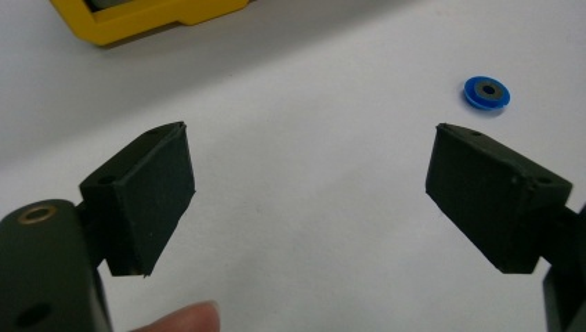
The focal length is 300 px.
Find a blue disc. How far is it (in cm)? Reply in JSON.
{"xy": [487, 94], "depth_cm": 20.1}
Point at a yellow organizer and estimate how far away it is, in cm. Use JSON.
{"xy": [102, 26], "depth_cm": 20.9}
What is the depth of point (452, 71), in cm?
22.0
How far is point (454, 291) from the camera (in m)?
0.14
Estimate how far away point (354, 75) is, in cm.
21.6
